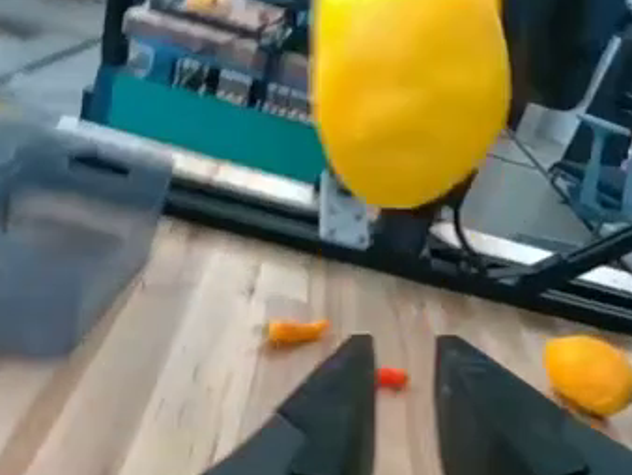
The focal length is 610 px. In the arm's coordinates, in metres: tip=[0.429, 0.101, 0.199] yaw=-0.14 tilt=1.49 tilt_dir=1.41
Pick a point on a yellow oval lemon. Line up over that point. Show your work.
Yellow oval lemon: at (589, 369)
Going straight down, the gripper lands: below the image
Error right in the image: about 0.225 m
Error up in the image: about 0.311 m
Image right, in the arm's axes = (cos(yaw), sin(yaw)) = (cos(-0.14), sin(-0.14)) = (0.990, -0.140)
Image up, in the arm's axes = (-sin(yaw), cos(yaw)) = (0.140, 0.990)
Move = error right * image right + error up * image up = 0.225 * (0.990, -0.140) + 0.311 * (0.140, 0.990) = (0.266, 0.276) m
New position = tip + move = (0.429, 0.101) + (0.266, 0.276) = (0.695, 0.377) m
Length of the move = sqrt(0.266^2 + 0.276^2) = 0.383 m
Lined up to begin with (within 0.02 m)? 0.383 >= 0.02, so no
